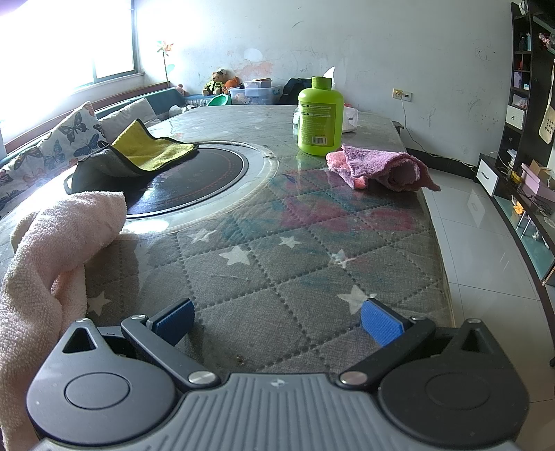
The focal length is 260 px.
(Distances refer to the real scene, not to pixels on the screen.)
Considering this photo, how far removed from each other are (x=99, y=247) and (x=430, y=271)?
10.89 inches

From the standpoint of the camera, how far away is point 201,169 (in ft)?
1.18

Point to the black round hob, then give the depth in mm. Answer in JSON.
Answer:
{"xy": [194, 180], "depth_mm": 328}

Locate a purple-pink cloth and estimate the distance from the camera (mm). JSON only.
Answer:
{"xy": [384, 168], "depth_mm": 256}

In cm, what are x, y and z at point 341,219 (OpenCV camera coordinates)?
(6.0, -2.1, 24.2)

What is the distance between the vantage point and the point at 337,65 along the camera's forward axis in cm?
192.0

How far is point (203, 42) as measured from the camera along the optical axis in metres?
2.09

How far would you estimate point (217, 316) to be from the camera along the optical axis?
158mm

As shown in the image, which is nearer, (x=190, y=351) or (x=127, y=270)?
(x=190, y=351)

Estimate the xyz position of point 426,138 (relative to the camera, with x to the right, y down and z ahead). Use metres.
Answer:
(1.393, -0.964, 1.997)

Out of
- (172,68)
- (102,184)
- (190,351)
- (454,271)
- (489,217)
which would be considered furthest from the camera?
(172,68)

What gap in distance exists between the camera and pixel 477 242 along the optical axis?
4.263 feet

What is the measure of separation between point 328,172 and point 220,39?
273.8 cm

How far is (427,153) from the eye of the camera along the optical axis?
207.4 centimetres

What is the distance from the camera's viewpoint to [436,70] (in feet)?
5.20

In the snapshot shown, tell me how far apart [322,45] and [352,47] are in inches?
11.04

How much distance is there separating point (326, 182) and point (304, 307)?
18.7cm

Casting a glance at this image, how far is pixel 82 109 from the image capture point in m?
1.35

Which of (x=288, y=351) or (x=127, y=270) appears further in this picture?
(x=127, y=270)

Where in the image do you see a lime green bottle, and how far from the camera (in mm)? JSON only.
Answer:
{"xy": [319, 116], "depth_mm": 334}
